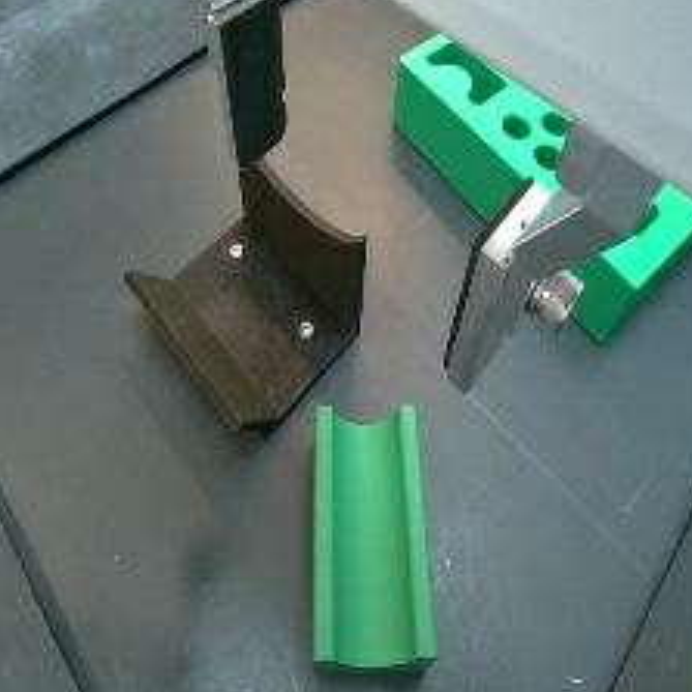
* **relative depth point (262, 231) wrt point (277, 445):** 2.3 in.
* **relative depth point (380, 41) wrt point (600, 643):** 9.1 in.
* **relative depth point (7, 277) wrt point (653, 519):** 2.2 in.
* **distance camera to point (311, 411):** 12.6 in.
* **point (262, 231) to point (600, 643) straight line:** 11.5 in.
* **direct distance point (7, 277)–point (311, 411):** 9.7 in.
